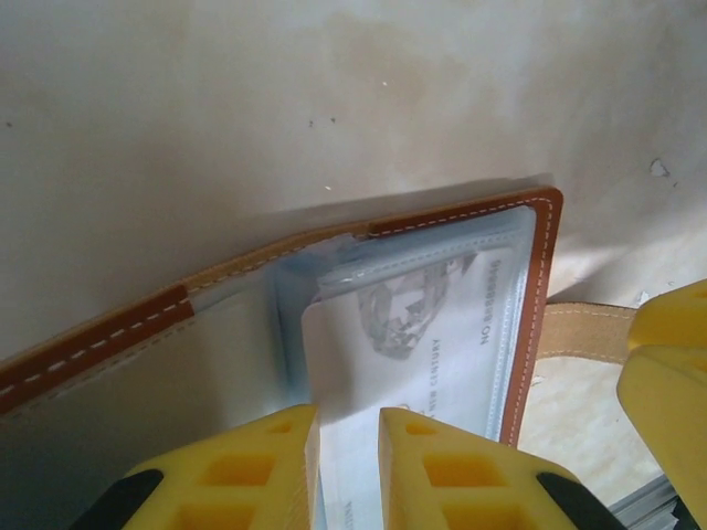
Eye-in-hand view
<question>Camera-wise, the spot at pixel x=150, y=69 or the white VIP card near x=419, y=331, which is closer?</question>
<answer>spot at pixel x=150, y=69</answer>
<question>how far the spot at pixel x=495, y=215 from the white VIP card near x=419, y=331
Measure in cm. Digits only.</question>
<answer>3.5</answer>
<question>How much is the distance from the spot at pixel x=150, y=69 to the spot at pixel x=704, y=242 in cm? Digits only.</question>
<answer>20.2</answer>
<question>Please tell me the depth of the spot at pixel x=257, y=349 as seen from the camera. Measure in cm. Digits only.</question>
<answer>9.1</answer>
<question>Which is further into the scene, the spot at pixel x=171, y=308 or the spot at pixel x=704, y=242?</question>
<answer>spot at pixel x=704, y=242</answer>
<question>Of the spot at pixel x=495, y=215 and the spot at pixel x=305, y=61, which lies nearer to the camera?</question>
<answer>spot at pixel x=305, y=61</answer>
